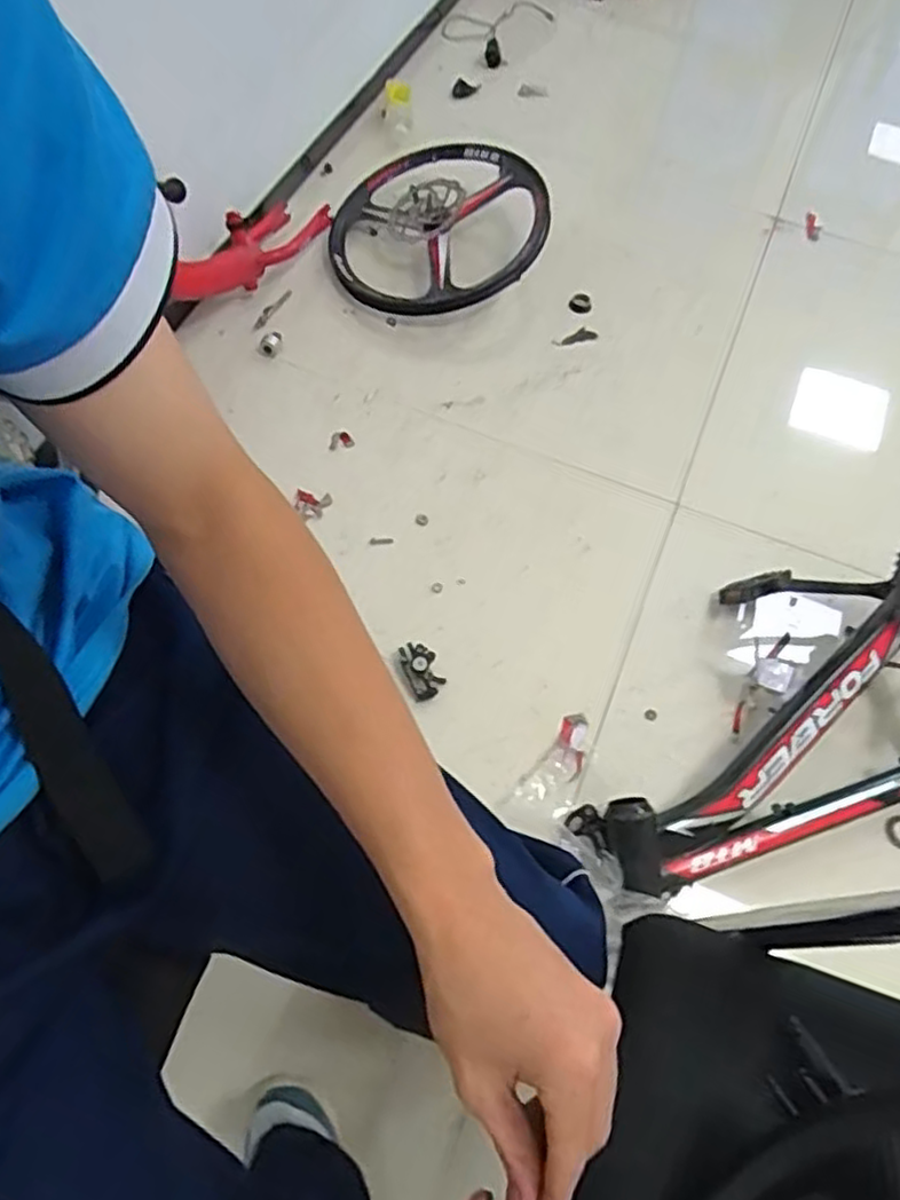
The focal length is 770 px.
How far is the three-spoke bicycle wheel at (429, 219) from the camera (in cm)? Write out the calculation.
Edge pixels: (328, 230), (550, 230)
True span ≈ 41.3 cm
Span in pixels = 550 - 328 = 222 px
Depth = focal length × true span / span in pixels = 770 × 41.3 / 222 = 143.2 cm
